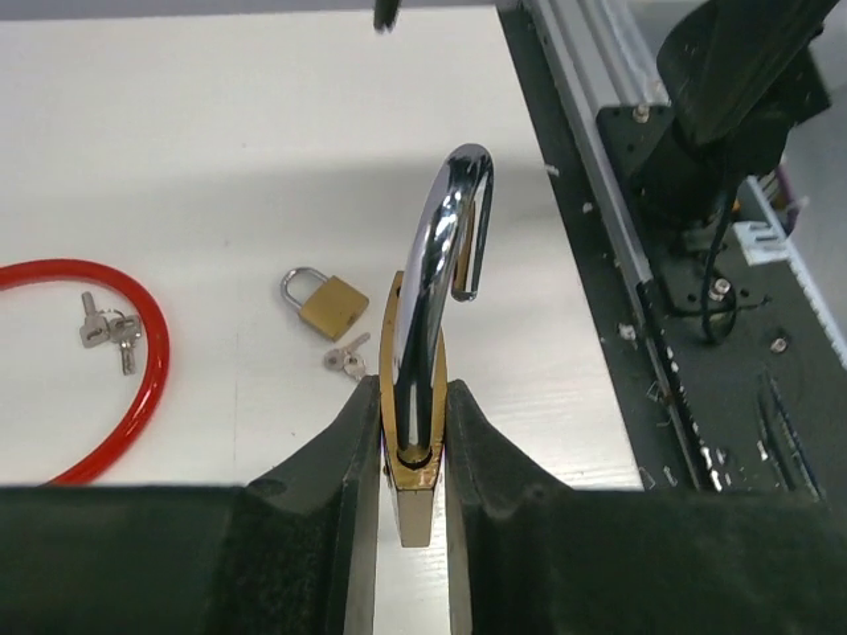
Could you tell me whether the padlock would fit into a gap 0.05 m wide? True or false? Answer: true
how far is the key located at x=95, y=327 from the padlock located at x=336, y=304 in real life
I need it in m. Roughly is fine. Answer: 0.15 m
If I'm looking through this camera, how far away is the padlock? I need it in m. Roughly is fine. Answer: 0.33 m
